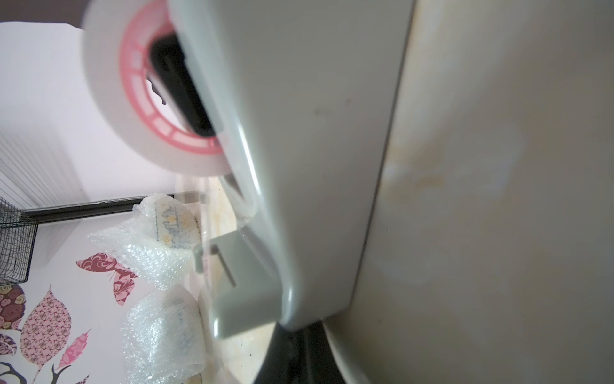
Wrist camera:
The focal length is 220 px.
Which has more distance from the camera: the surface at (349,286) or the surface at (541,46)?
the surface at (349,286)

Estimate how far from the lens the surface at (91,361) is. (in metres)
about 0.568 metres

In terms of distance to the camera, which is greater: the surface at (206,358) or the surface at (431,363)?
the surface at (206,358)

Camera-to-surface at (143,237) range in metres?
about 0.272 metres

